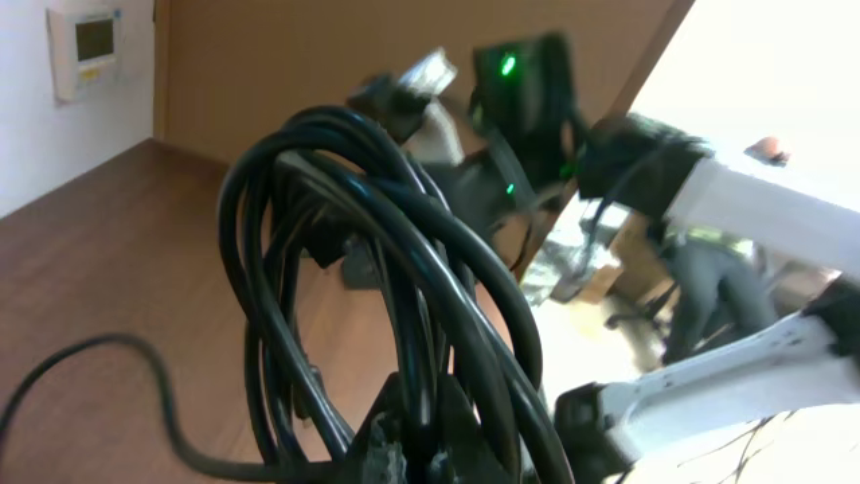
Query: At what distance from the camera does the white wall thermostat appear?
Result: 625 millimetres
